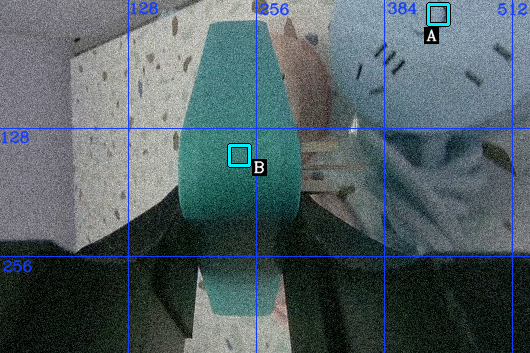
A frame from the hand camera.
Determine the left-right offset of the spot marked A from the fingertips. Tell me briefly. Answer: Approximately 8.2 centimetres to the right.
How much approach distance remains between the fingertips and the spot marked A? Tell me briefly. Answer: Still 5.3 centimetres.
